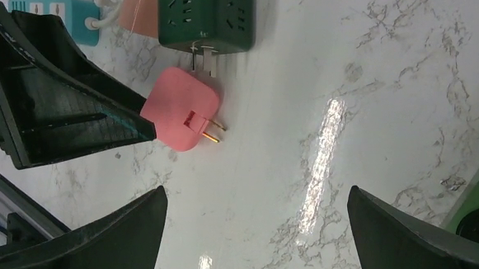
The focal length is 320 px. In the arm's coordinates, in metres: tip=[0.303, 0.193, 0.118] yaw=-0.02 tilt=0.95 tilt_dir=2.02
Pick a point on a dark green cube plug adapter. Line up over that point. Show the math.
Dark green cube plug adapter: pixel (206, 0)
Going straight down, the gripper lands at: (334, 172)
Error right in the picture ≈ -0.069 m
Error up in the picture ≈ 0.120 m
Picture right, in the arm's axes = (cos(yaw), sin(yaw)) = (cos(-0.02), sin(-0.02)) = (1.000, -0.020)
Picture up, in the arm's axes = (-sin(yaw), cos(yaw)) = (0.020, 1.000)
Move = error right × picture right + error up × picture up = -0.069 × (1.000, -0.020) + 0.120 × (0.020, 1.000) = (-0.067, 0.121) m
New position = tip + move = (0.303, 0.193) + (-0.067, 0.121) = (0.236, 0.314) m
Length of the move = √((-0.067)² + 0.121²) = 0.138 m
Lined up already (within 0.02 m)? 0.138 ≥ 0.02, so no
